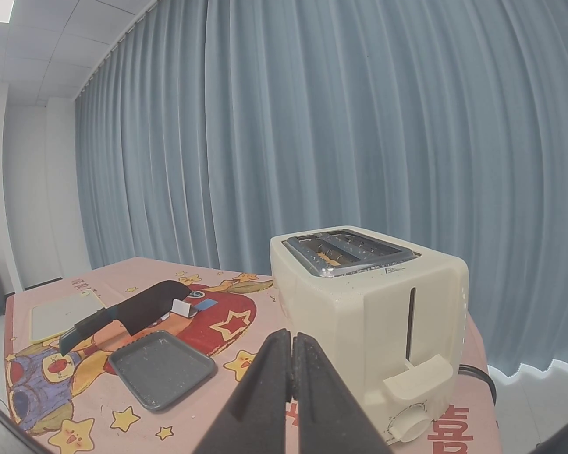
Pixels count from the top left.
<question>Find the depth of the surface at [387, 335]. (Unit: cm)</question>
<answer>It's 13 cm away.</answer>
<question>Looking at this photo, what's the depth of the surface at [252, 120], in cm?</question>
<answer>About 113 cm from the camera.</answer>
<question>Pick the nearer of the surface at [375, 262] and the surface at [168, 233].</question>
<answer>That's the surface at [375, 262].</answer>
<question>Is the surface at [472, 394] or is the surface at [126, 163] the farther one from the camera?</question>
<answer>That's the surface at [126, 163].</answer>
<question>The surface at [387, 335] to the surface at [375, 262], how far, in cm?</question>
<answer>Approximately 6 cm.</answer>
